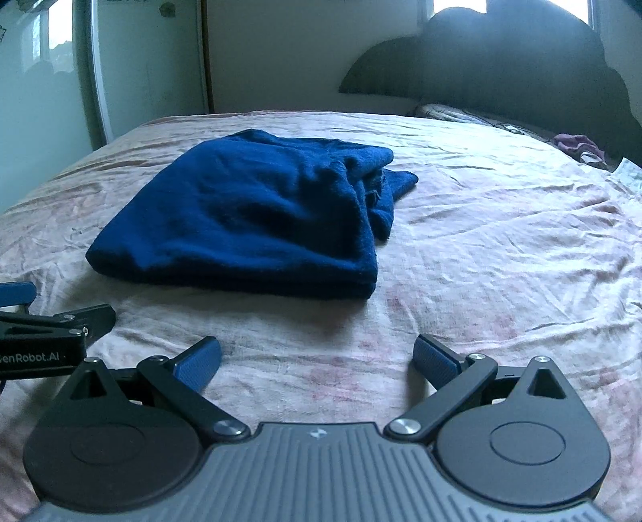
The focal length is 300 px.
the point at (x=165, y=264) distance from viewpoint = 16.9 centimetres
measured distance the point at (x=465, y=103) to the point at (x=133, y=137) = 149.0 centimetres
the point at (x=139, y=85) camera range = 92.9 centimetres
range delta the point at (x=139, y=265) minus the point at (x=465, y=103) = -107.2 centimetres
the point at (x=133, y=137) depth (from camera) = 60.2 centimetres
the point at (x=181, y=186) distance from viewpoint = 22.1 centimetres
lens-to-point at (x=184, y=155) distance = 24.9 centimetres
